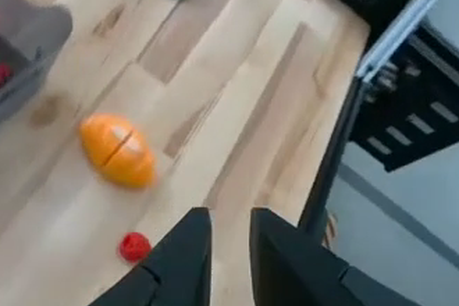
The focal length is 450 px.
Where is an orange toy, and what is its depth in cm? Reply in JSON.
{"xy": [120, 155], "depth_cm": 35.9}
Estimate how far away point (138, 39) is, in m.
0.450
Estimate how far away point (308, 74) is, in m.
0.541
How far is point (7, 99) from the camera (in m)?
0.316
